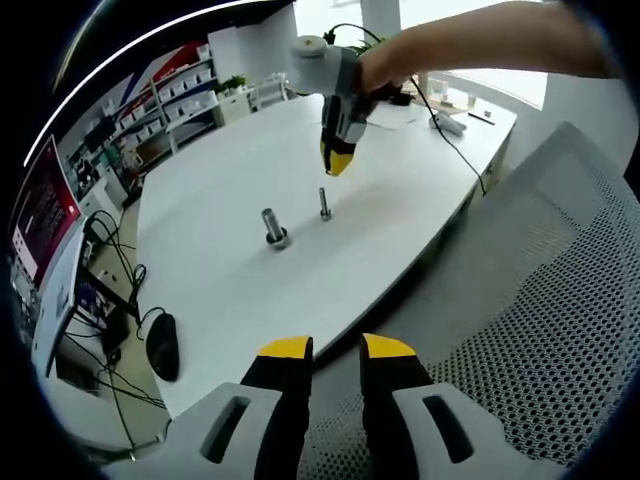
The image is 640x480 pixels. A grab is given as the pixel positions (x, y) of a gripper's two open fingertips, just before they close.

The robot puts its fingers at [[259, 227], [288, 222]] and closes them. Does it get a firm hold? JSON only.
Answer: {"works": true}

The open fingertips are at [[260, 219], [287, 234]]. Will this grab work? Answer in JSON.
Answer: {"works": true}

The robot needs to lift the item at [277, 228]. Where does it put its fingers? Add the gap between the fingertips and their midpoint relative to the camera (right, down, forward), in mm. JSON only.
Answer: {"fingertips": [[261, 231], [284, 225]], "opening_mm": 37, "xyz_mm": [-84, -21, 314]}

